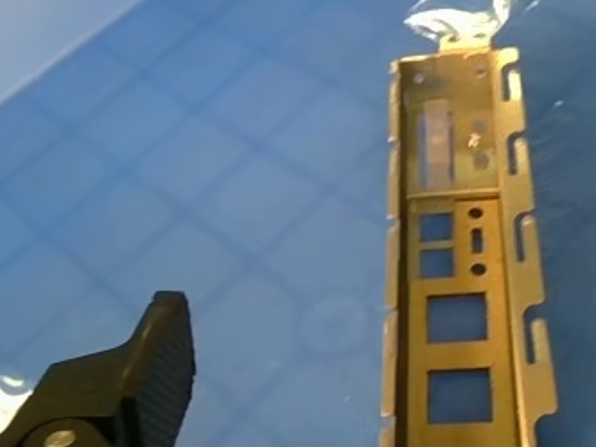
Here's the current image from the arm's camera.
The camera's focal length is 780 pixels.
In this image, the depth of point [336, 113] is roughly 247 mm.
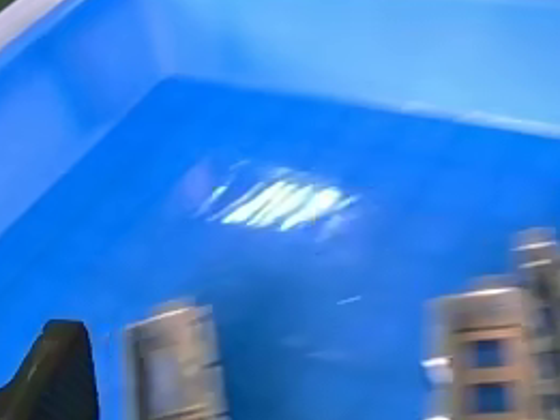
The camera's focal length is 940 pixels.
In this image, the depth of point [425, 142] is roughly 475 mm.
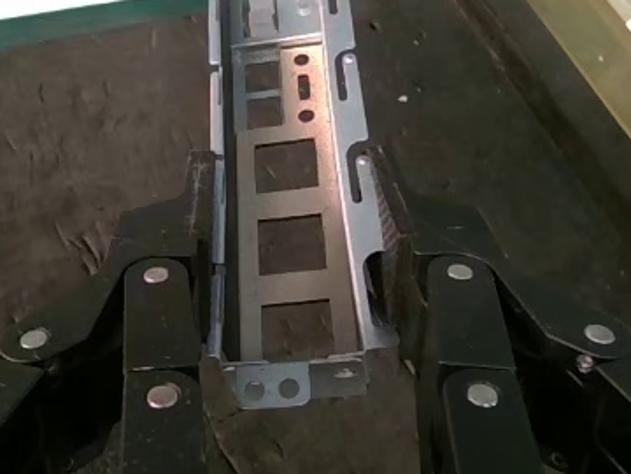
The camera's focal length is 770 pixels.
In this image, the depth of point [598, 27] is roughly 320 mm.
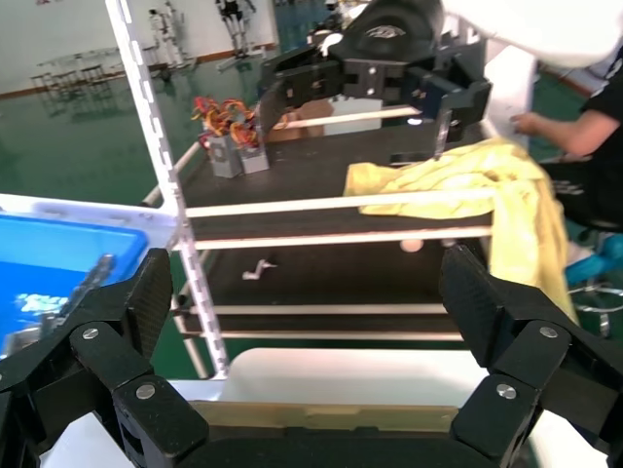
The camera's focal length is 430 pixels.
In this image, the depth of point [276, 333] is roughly 1511 mm.
